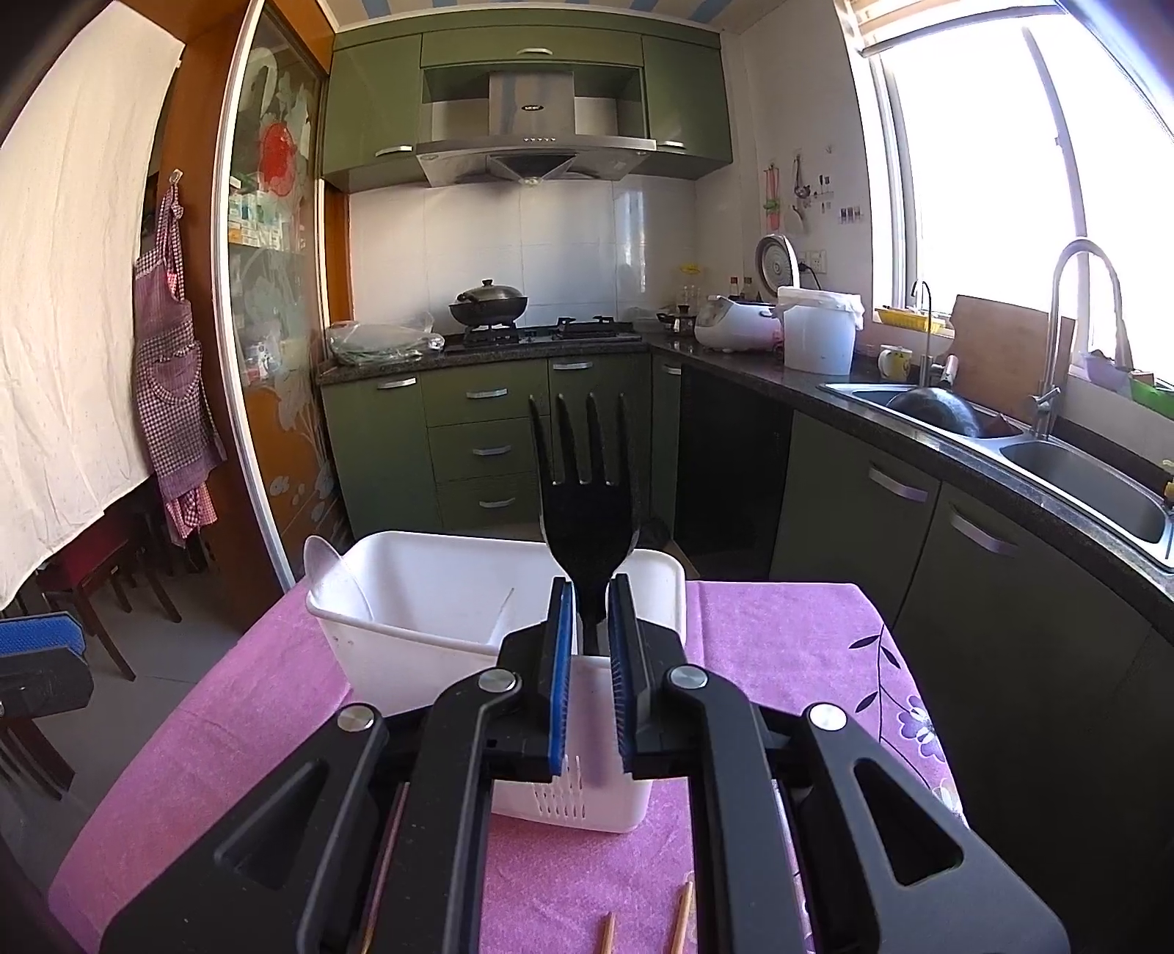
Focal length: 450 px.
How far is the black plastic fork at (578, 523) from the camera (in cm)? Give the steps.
Physical size ≈ 2.4 cm
Endpoints: (543, 528), (635, 517)
Size in pixels = √((635 - 543)² + (528 - 517)²) = 93 px
Distance = focal length × physical size / size in pixels = 450 × 2.4 / 93 = 11.6 cm
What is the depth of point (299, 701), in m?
0.270
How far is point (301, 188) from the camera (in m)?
1.181
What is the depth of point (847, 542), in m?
0.730
